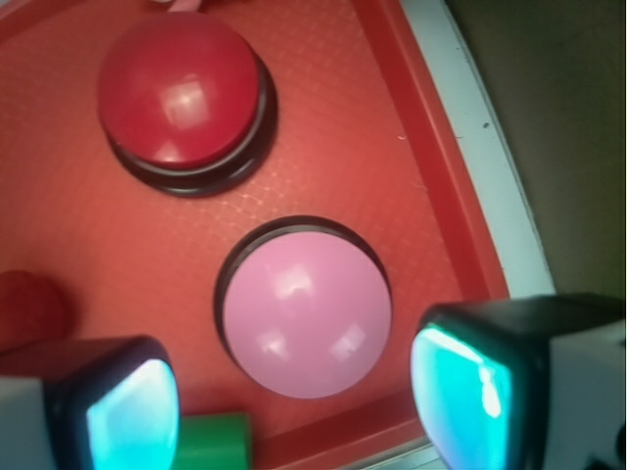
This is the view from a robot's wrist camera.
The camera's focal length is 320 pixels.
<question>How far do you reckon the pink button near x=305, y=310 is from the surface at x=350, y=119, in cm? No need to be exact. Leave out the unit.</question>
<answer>11</answer>
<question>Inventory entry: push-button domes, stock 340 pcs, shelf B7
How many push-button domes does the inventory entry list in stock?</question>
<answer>The entry lists 340 pcs in stock.</answer>
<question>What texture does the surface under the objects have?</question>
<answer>A fine, raised grid-like texture</answer>
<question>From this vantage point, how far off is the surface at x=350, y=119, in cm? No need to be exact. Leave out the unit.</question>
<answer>18</answer>
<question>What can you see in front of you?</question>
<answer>I see a pink round button and a red round button with dark bases on a red tray, along with part of a green object and another red object, and my two gripper fingers at the bottom.</answer>
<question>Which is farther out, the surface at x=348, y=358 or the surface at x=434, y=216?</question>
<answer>surface at x=434, y=216</answer>
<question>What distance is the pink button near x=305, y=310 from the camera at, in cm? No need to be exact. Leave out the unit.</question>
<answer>13</answer>
